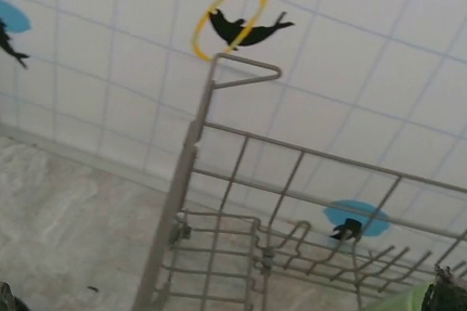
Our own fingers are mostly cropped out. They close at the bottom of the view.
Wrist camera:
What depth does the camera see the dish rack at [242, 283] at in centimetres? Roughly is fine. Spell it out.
Forty-nine centimetres
